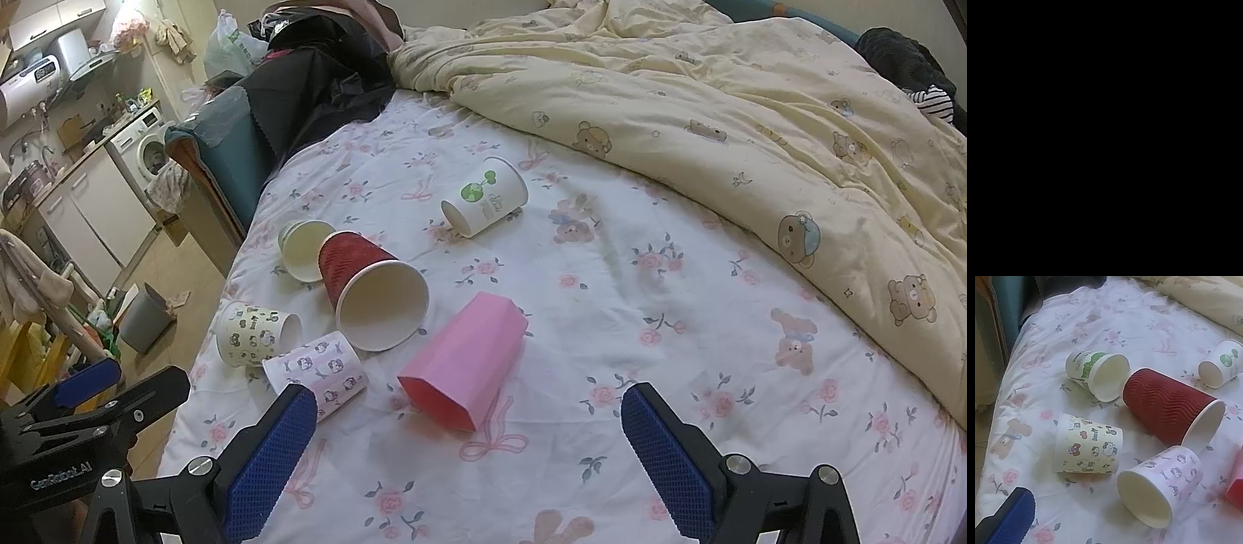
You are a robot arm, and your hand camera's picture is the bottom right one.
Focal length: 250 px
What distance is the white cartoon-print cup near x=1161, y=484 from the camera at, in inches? 8.4
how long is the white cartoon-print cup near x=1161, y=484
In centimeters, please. 8.8
